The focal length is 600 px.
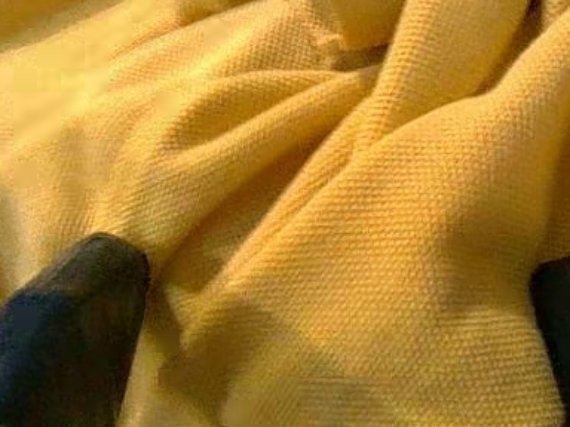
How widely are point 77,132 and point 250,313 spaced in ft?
0.155

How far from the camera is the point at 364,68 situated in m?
0.101

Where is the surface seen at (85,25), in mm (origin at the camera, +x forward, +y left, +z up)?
(141, 46, 43)

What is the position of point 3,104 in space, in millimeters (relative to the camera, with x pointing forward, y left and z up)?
(130, 59, 23)

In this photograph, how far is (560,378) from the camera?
0.280ft

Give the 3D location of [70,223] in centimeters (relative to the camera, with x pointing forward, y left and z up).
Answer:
(10.8, 3.8, -0.2)

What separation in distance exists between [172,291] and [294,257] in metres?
0.024

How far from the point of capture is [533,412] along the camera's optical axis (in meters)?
0.081

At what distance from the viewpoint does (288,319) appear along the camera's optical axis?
87 millimetres

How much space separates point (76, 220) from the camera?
0.107 meters

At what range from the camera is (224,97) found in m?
0.099

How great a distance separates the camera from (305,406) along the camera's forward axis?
8.8 centimetres

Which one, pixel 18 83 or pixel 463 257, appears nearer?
pixel 463 257

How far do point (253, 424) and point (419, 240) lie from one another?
0.040 m

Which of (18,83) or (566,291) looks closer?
(566,291)

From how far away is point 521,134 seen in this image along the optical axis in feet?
0.273

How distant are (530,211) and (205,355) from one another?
54 millimetres

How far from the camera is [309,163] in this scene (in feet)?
0.310

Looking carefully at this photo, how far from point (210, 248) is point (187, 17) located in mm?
50
